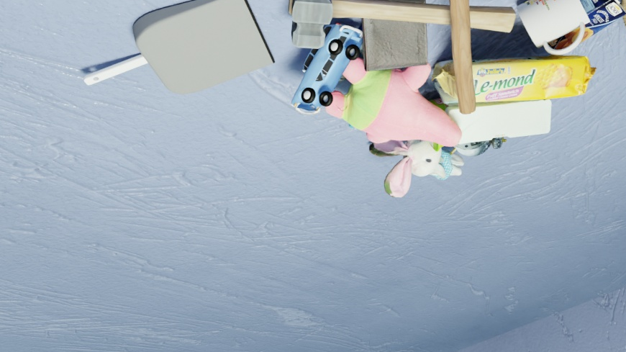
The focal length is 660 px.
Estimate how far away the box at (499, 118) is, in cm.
117.2
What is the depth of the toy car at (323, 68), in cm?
99.7
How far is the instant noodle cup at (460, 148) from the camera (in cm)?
121.4
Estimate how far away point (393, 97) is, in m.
1.03
